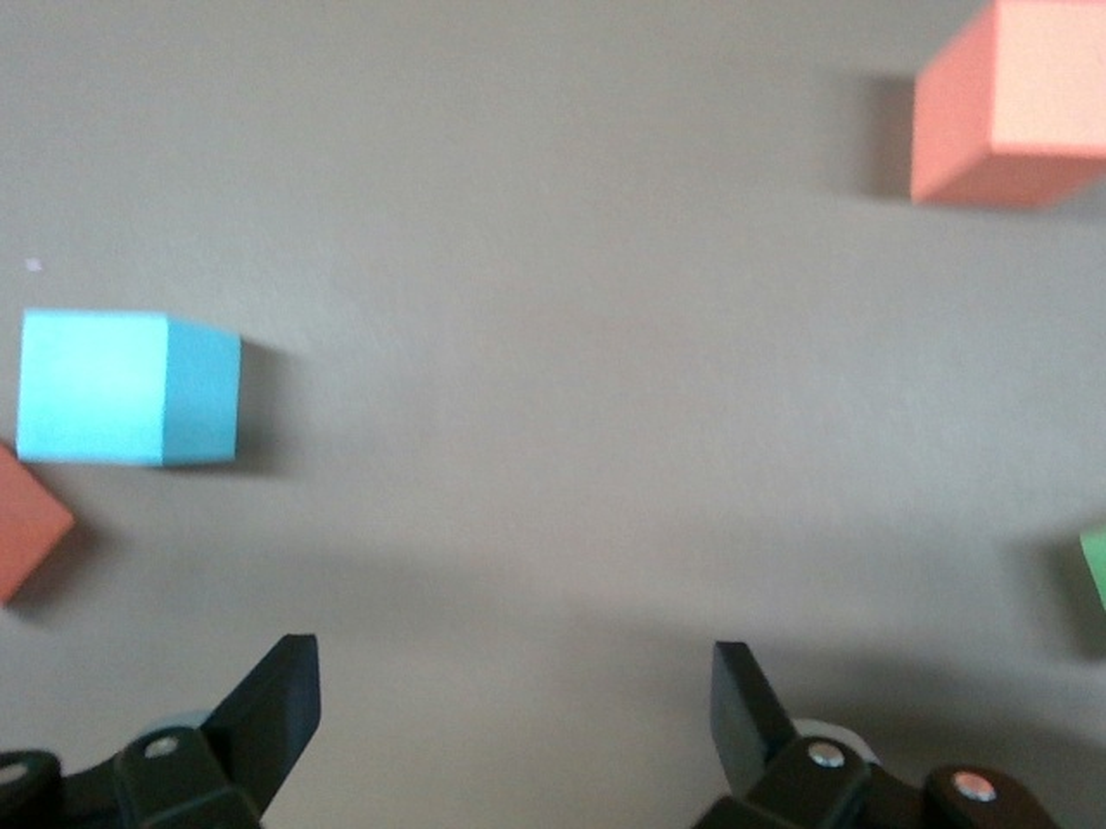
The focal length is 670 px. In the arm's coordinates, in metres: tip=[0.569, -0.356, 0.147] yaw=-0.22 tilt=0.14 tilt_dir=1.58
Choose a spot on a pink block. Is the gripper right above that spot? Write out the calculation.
Pink block: pixel (1011, 95)
Going straight down, the gripper lands at: (548, 567)
Gap right in the picture ≈ 0.183 m
Gap up in the picture ≈ 0.188 m
Picture right, in the arm's axes = (cos(yaw), sin(yaw)) = (cos(-0.22), sin(-0.22)) = (0.976, -0.218)
Picture up, in the arm's axes = (-sin(yaw), cos(yaw)) = (0.218, 0.976)
Move = gap right × picture right + gap up × picture up = 0.183 × (0.976, -0.218) + 0.188 × (0.218, 0.976) = (0.220, 0.144) m
New position = tip + move = (0.569, -0.356) + (0.220, 0.144) = (0.789, -0.212) m
Distance to move = √(0.220² + 0.144²) = 0.263 m
Lined up (within 0.02 m)? 0.263 ≥ 0.02, so no
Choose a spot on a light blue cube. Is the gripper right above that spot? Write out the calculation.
Light blue cube: pixel (121, 387)
Going straight down, the gripper lands at: (548, 567)
Gap right in the picture ≈ -0.169 m
Gap up in the picture ≈ 0.084 m
Picture right, in the arm's axes = (cos(yaw), sin(yaw)) = (cos(-0.22), sin(-0.22)) = (0.976, -0.218)
Picture up, in the arm's axes = (-sin(yaw), cos(yaw)) = (0.218, 0.976)
Move = gap right × picture right + gap up × picture up = -0.169 × (0.976, -0.218) + 0.084 × (0.218, 0.976) = (-0.147, 0.119) m
New position = tip + move = (0.569, -0.356) + (-0.147, 0.119) = (0.422, -0.237) m
Distance to move = √((-0.147)² + 0.119²) = 0.189 m
Lined up (within 0.02 m)? 0.189 ≥ 0.02, so no
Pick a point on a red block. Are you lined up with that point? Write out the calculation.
Red block: pixel (37, 522)
Going straight down, the gripper lands at: (548, 567)
Gap right in the picture ≈ -0.239 m
Gap up in the picture ≈ 0.025 m
Picture right, in the arm's axes = (cos(yaw), sin(yaw)) = (cos(-0.22), sin(-0.22)) = (0.976, -0.218)
Picture up, in the arm's axes = (-sin(yaw), cos(yaw)) = (0.218, 0.976)
Move = gap right × picture right + gap up × picture up = -0.239 × (0.976, -0.218) + 0.025 × (0.218, 0.976) = (-0.228, 0.077) m
New position = tip + move = (0.569, -0.356) + (-0.228, 0.077) = (0.341, -0.279) m
Distance to move = √((-0.228)² + 0.077²) = 0.241 m
Lined up (within 0.02 m)? 0.241 ≥ 0.02, so no
